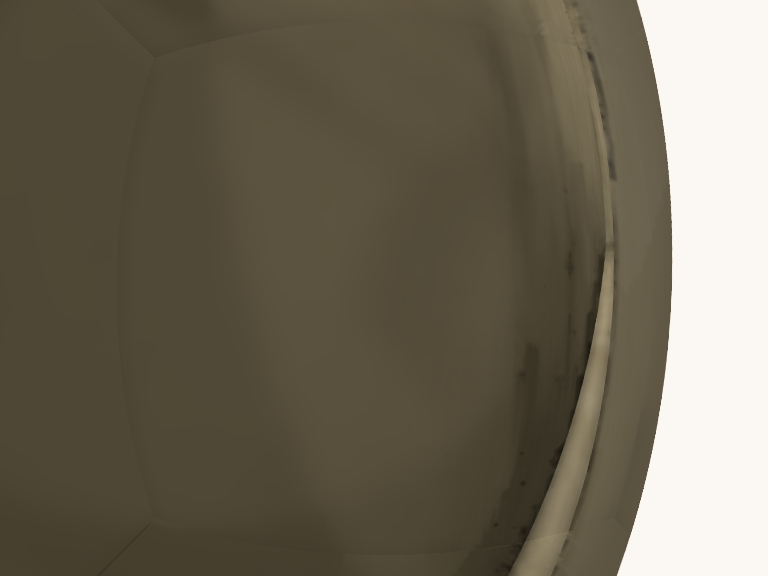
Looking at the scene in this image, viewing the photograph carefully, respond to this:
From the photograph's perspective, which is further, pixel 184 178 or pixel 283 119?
pixel 283 119

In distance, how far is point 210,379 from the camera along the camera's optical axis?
0.268 ft

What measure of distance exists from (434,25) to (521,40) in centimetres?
30.4

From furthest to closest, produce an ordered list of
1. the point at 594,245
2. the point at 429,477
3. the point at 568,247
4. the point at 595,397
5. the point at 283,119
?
1. the point at 594,245
2. the point at 595,397
3. the point at 568,247
4. the point at 429,477
5. the point at 283,119

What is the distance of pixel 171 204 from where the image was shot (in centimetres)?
7.1

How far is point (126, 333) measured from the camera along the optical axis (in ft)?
0.21

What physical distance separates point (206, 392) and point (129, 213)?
50 mm

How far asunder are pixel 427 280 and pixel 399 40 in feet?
0.41

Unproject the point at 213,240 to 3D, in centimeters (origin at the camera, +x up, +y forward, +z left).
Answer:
(1.3, 8.2, 4.5)

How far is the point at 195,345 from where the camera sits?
78mm

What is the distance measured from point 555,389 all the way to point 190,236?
1.980 ft

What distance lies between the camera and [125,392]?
0.06m

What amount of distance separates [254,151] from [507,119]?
0.26 metres

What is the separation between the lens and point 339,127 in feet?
0.38

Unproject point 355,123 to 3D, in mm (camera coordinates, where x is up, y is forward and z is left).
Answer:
(64, 121, 11)

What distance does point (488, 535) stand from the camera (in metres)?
0.31

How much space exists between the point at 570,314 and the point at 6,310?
734mm

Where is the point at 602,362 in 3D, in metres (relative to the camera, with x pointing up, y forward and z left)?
(-0.316, 1.213, -0.926)

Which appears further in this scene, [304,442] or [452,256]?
[452,256]

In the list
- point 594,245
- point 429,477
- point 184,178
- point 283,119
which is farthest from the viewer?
point 594,245

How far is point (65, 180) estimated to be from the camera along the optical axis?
0.05 m

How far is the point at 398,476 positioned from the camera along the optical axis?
0.15 metres
